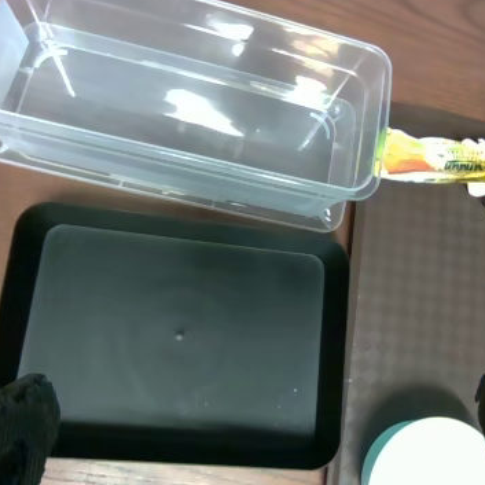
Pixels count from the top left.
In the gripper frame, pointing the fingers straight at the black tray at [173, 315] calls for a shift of 8 cm left and 16 cm down.
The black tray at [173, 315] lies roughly 30 cm from the fingertips.
